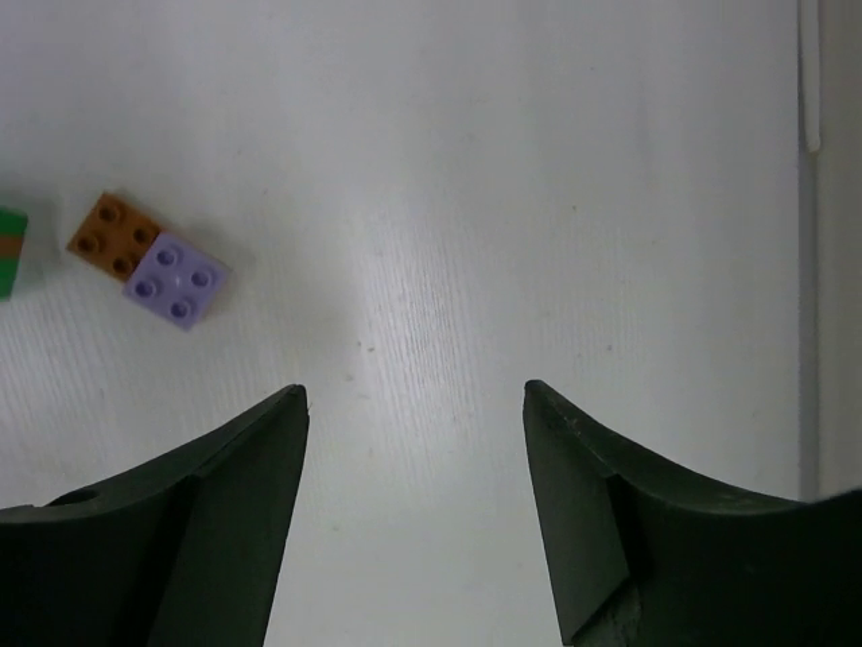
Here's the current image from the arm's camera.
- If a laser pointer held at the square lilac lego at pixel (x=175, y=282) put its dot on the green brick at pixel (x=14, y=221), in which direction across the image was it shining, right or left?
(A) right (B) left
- (B) left
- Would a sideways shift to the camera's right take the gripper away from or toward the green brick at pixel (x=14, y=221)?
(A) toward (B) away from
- (B) away from
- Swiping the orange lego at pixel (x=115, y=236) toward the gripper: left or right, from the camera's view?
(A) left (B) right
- (B) right
